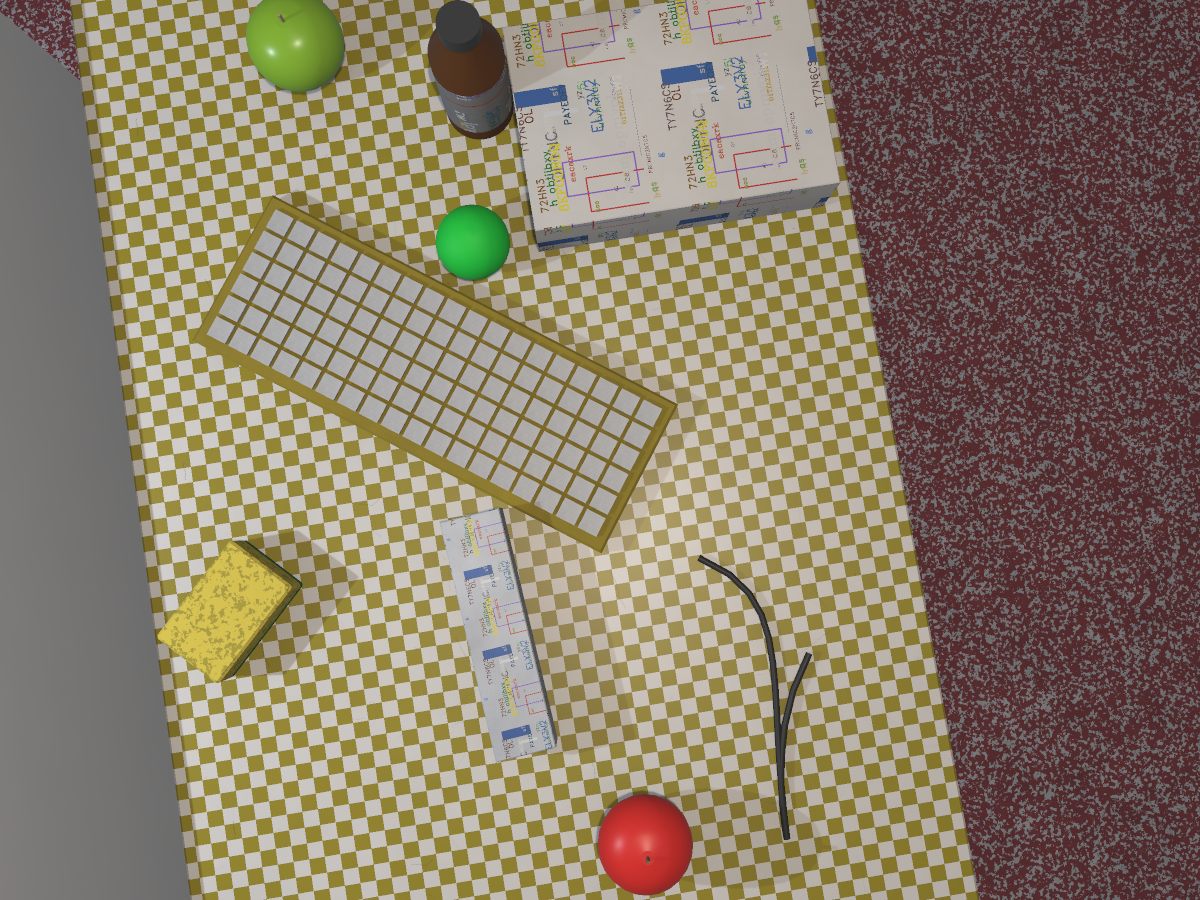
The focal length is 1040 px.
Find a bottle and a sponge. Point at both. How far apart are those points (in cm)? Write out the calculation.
Bottle: pixel (470, 71), depth ≈ 72.3 cm
Sponge: pixel (229, 610), depth ≈ 77.4 cm
Difference across the image ≈ 42.5 cm
Depth difference = 77.4 - 72.3 = 5.1 cm
Distance = √(difference across the image² + depth difference²) = √(42.5² + 5.1²) = 42.8 cm
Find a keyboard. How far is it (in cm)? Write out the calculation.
Pixel: (436, 373)
Edge pixels: (233, 267), (639, 478)
Apparent size = √((639 - 233)² + (478 - 267)²) = 458 px
Real size ≈ 35.6 cm
Depth = focal length · real size / apparent size = 1040 · 35.6 / 458 = 80.8 cm
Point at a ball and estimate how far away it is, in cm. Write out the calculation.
Pixel: (472, 242)
Edge pixels: (446, 215), (499, 268)
Apparent size = √((499 - 446)² + (268 - 215)²) = 75 px
Real size ≈ 5.5 cm
Depth = focal length · real size / apparent size = 1040 · 5.5 / 75 = 76.3 cm
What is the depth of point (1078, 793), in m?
1.687
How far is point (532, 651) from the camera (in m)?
0.772
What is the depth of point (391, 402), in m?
0.805
